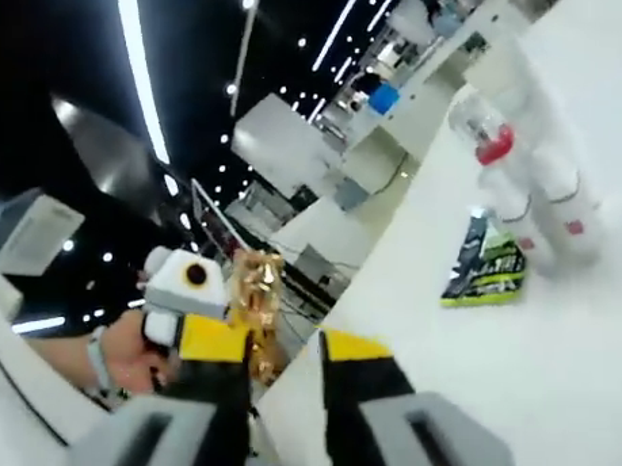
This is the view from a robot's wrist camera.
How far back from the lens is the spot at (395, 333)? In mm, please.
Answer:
About 355 millimetres
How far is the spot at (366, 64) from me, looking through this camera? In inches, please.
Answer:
About 178.1 inches
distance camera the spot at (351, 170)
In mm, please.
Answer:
About 3651 millimetres
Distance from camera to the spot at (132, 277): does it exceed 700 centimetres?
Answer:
No
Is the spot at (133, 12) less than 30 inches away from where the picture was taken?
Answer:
No
